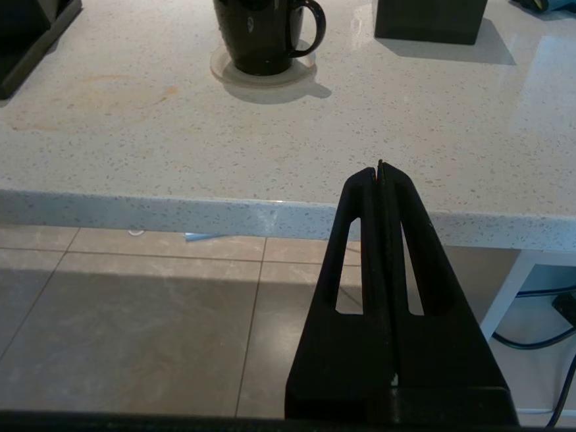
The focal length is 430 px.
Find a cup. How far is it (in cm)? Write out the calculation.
Pixel: (260, 1)
Edge pixels: (219, 25), (311, 0)
Span in the image = √((311 - 219)² + (25 - 0)²) = 95 px
Actual span ≈ 8.7 cm
Distance = focal length · actual span / span in the image = 430 · 8.7 / 95 = 39.4 cm
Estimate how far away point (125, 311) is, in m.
1.142
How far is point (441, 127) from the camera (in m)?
0.363
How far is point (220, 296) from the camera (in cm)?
118.2
